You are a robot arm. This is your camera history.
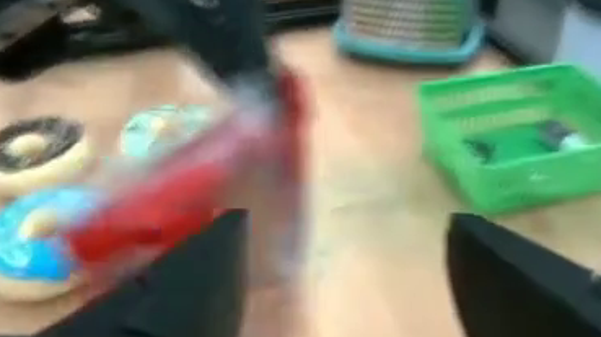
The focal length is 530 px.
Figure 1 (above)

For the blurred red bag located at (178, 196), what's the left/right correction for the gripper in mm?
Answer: My estimate is 40 mm left.
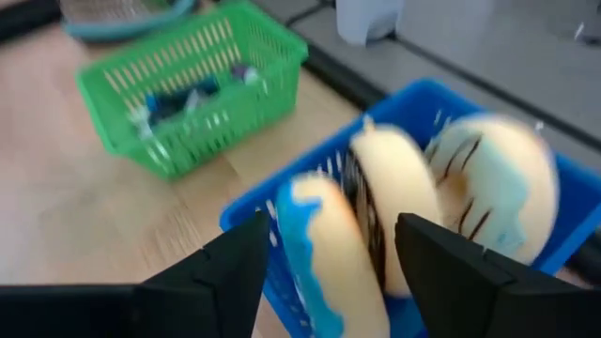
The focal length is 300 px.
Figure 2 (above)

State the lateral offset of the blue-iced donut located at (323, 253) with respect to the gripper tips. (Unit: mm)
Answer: 3 mm left, approximately.
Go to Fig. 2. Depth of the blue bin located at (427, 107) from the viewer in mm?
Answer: It's about 188 mm away.
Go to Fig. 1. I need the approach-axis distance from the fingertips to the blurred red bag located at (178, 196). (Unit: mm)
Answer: The blurred red bag located at (178, 196) is 24 mm ahead.
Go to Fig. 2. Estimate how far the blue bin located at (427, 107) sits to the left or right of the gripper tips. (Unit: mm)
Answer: Probably 67 mm right.
